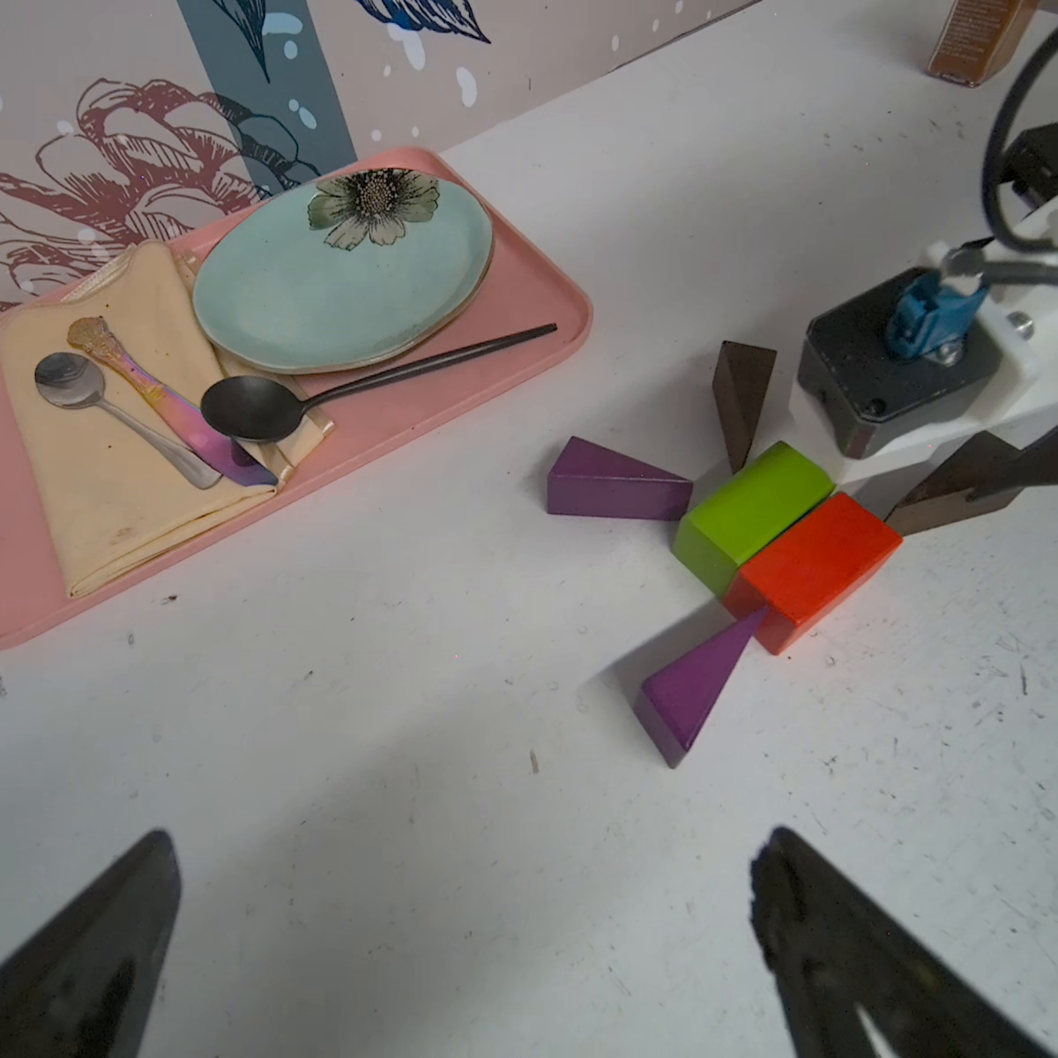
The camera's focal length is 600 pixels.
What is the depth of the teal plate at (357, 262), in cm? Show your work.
Physical size ~ 19.5 cm
Opposite edges: (195, 304), (492, 240)
Apparent size = sqrt((492 - 195)**2 + (304 - 240)**2) = 304 px
Depth = focal length * physical size / apparent size = 600 * 19.5 / 304 = 38.5 cm
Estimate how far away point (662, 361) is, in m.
0.339
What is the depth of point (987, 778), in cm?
21.1
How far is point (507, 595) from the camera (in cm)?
27.4
